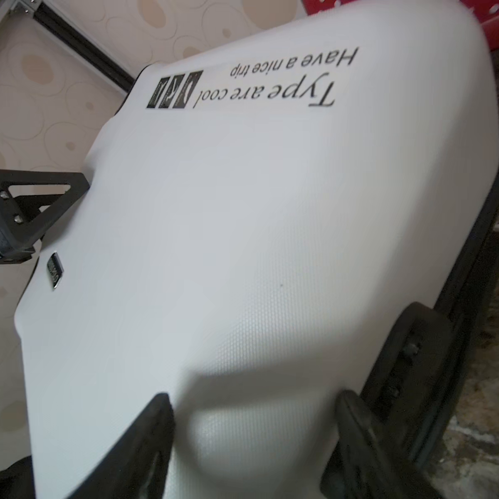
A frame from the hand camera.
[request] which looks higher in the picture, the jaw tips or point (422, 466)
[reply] the jaw tips
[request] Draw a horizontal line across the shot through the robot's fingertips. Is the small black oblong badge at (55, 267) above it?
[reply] yes
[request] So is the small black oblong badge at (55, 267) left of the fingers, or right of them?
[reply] left
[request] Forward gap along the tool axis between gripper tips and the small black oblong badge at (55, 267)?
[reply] about 16.0 centimeters
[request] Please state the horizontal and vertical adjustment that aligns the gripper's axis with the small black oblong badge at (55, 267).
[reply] left 18.7 centimeters, down 4.3 centimeters
